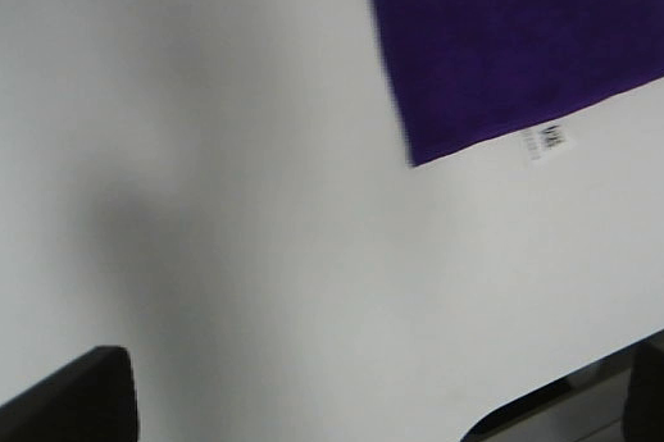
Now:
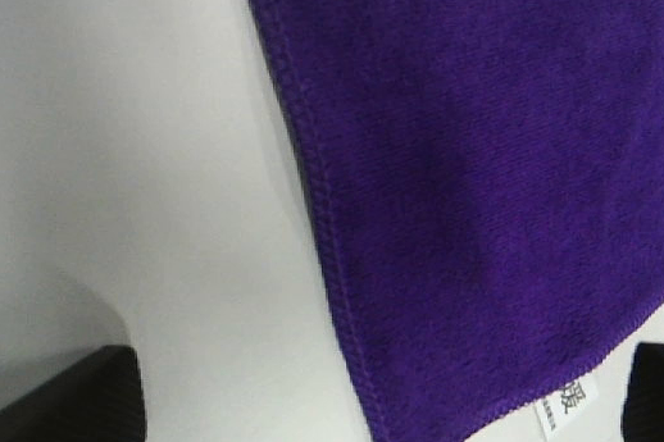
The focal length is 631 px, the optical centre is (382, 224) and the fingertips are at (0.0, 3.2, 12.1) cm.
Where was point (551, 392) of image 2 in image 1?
[531, 126]
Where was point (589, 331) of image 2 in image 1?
[561, 90]
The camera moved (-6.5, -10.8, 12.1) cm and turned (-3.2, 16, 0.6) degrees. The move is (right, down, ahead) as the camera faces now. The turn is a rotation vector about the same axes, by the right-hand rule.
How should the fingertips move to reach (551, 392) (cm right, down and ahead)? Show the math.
Match in image 1: (531, 126)
Lens distortion: small
Corrected for the turn = (531, 126) rotated by (3.2, -16, -0.6) degrees = (351, 92)
Shift in y = 92 - 392 = -300 px
Pixels from centre = 92 - 224 = -132 px
Depth = (focal length * move down - pixels from centre * move ahead) / shift = (631 * (-10.8) - (-132) * 12.1) / (-300) = (-6814.8 - (-1597.2)) / (-300) = -5217.6 / (-300) = 17.4 cm
Right of the camera = (x - centre x) * depth / focal length = (551 - 382) * 17.4 / 631 = 4.7 cm
Down from the camera = (y - centre y) * depth / focal length = (392 - 224) * 17.4 / 631 = 4.6 cm
Offset = (right, down, depth) - fingertips = (4.7, 4.6, 17.4) - (0.0, 3.2, 12.1) = (4.7, 1.4, 5.3) cm
Would closing now pinch that exact spot? no
